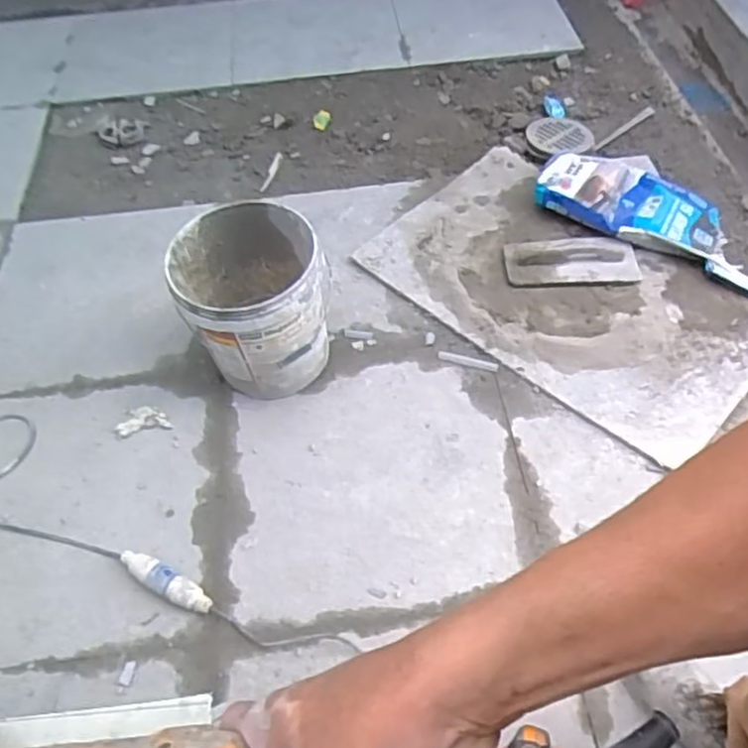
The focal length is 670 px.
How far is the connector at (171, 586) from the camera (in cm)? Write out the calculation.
Opposite edges: (119, 553), (210, 610)
Physical size ≈ 19.1 cm
Size in the image = √((210 − 119)² + (610 − 553)²) = 107 px
Depth = focal length × physical size / size in the image = 670 × 19.1 / 107 = 119.6 cm
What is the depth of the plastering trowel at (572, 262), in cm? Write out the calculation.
Opposite edges: (503, 263), (636, 258)
Physical size ≈ 31.5 cm
Size in the image = √((636 − 503)² + (263 − 258)²) = 133 px
Depth = focal length × physical size / size in the image = 670 × 31.5 / 133 = 158.7 cm
